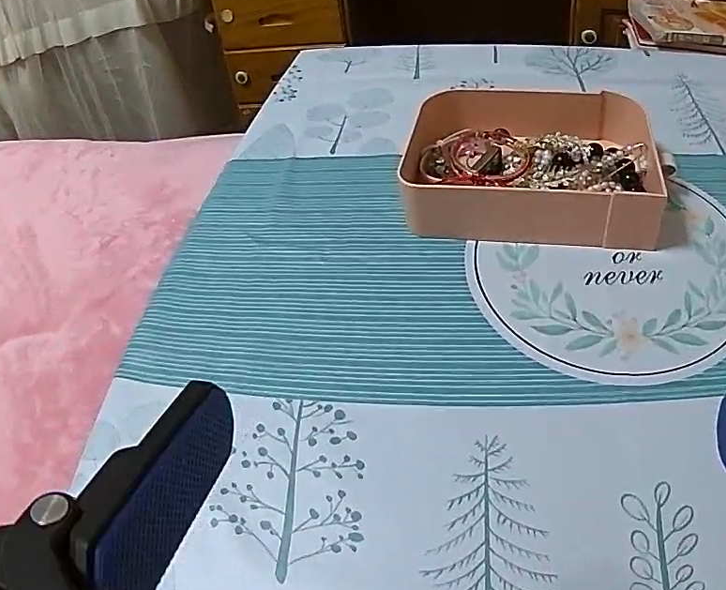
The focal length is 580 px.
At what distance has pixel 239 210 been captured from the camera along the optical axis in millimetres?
454

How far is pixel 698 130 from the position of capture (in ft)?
1.407

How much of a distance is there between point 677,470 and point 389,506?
0.485 ft

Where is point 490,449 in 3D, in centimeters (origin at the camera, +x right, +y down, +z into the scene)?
(6.4, 8.2, 28.8)

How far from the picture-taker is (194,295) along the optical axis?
0.399 meters

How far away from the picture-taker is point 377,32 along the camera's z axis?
132.1cm

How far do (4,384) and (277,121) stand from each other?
1.360 feet

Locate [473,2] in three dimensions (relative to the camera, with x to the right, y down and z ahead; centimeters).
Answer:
(27.0, -76.4, 135.3)

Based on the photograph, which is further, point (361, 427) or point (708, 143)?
point (708, 143)

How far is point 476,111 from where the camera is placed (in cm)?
44.6

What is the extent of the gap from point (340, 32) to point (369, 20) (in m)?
0.110

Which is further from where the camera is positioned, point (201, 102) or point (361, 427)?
point (201, 102)

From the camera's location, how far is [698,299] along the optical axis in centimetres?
31.9

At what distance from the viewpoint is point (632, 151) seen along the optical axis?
1.298ft

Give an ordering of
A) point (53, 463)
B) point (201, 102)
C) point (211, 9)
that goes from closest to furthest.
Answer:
point (53, 463)
point (211, 9)
point (201, 102)

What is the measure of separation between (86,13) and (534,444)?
1401 mm

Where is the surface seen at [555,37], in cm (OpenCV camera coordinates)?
(49.1, -67.1, 134.1)

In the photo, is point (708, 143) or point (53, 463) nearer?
point (708, 143)

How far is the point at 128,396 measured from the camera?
0.350 metres

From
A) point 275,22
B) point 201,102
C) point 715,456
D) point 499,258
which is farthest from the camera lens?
point 201,102

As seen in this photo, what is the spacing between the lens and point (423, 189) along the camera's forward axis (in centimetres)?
36.5

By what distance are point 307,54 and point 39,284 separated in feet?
1.406
